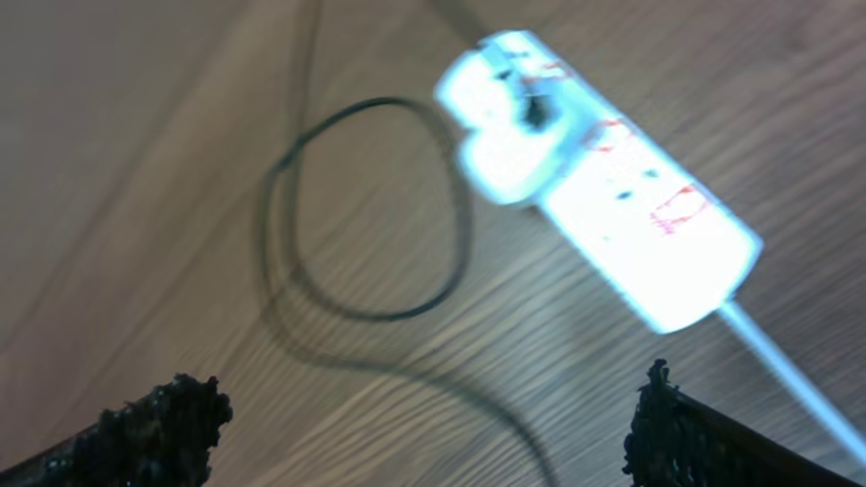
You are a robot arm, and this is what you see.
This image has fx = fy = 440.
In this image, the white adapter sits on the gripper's right.
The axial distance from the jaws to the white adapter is 15.9 centimeters.
